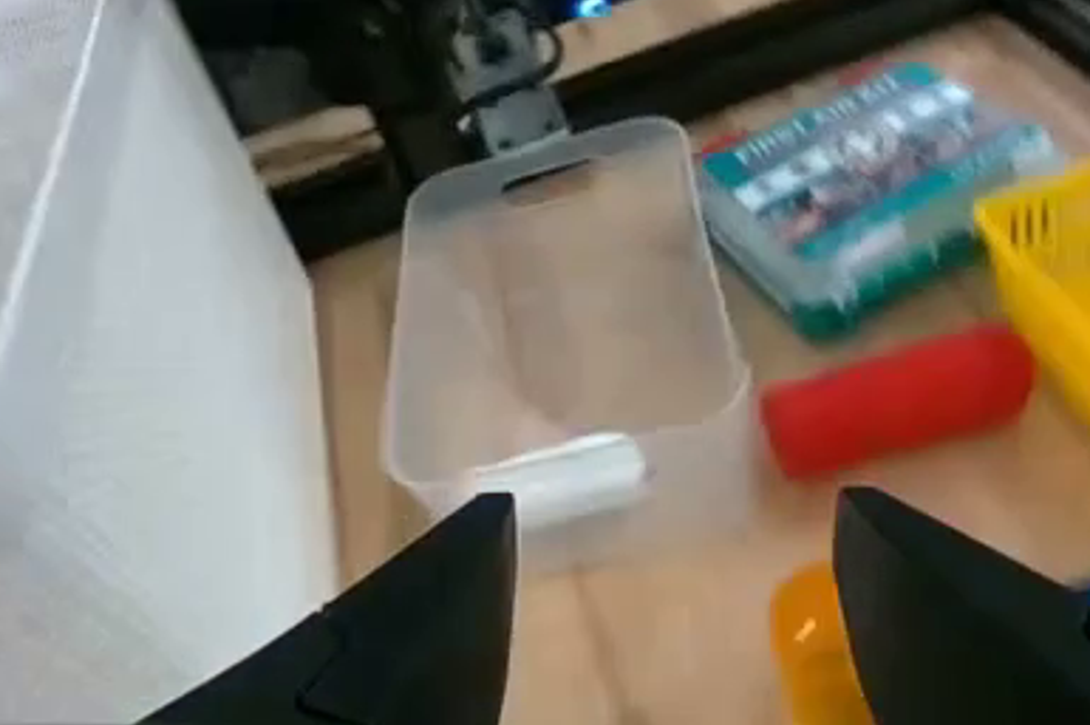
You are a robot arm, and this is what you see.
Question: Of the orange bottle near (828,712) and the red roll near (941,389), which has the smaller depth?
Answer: orange bottle

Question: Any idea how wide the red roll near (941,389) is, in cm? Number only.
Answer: 4

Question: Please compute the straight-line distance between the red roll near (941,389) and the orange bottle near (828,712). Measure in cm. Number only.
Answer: 14

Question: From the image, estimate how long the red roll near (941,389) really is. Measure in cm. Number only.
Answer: 11

